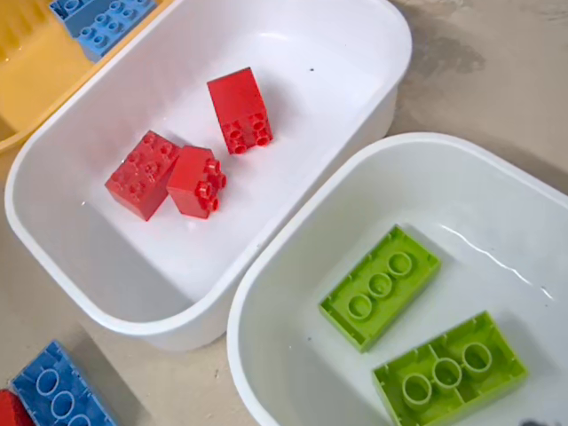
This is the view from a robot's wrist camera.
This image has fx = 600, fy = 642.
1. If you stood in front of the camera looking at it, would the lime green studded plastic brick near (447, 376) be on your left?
yes
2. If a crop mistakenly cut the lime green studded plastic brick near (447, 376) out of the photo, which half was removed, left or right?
right
